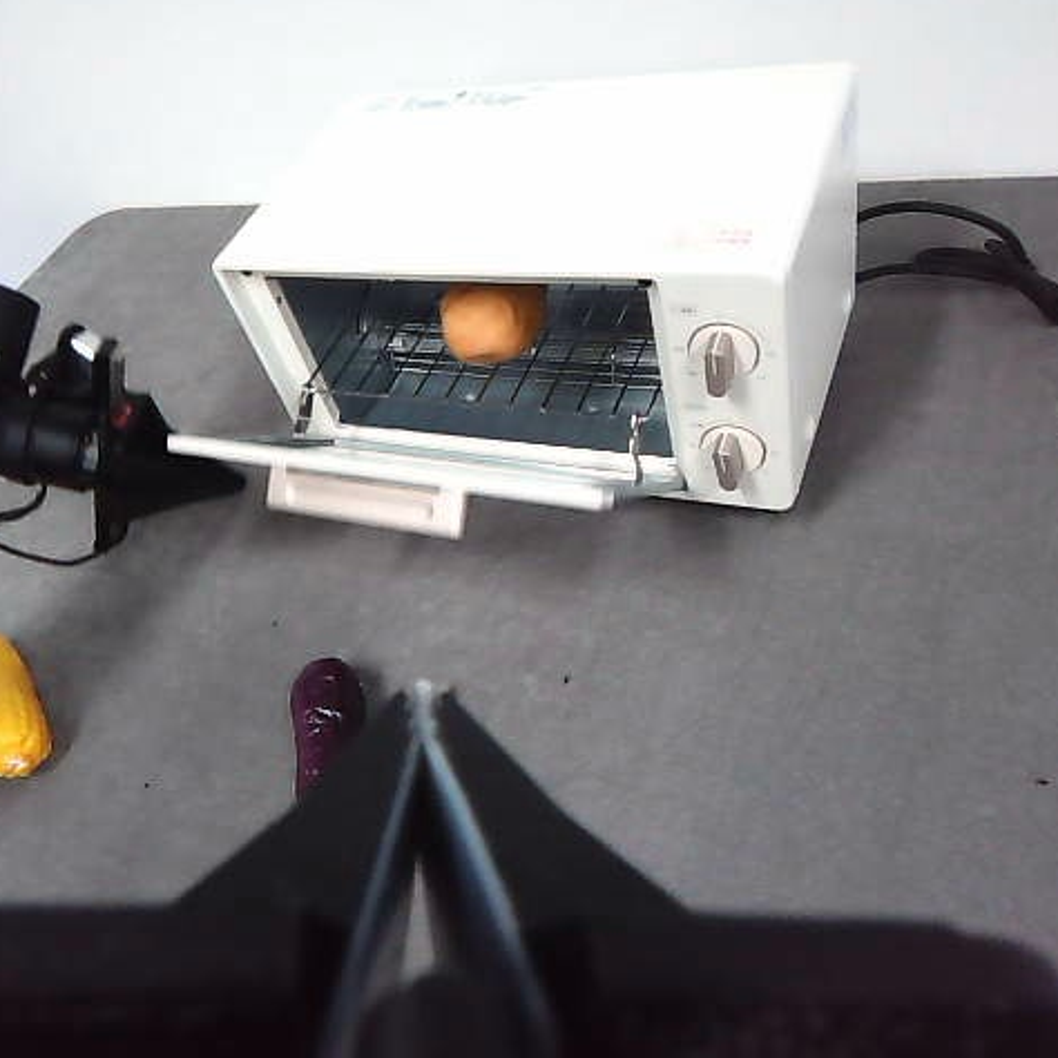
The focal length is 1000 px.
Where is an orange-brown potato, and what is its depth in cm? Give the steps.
Pixel: (489, 320)
Endpoints: (443, 323), (541, 323)
Apparent span = 541 - 443 = 98 px
Actual span ~ 6.1 cm
Depth = focal length * actual span / apparent span = 1000 * 6.1 / 98 = 62.2 cm
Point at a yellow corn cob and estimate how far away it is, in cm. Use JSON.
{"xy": [3, 706], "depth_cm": 67.5}
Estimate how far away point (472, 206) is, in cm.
61.2
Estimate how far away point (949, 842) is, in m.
0.49
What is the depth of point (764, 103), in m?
0.60
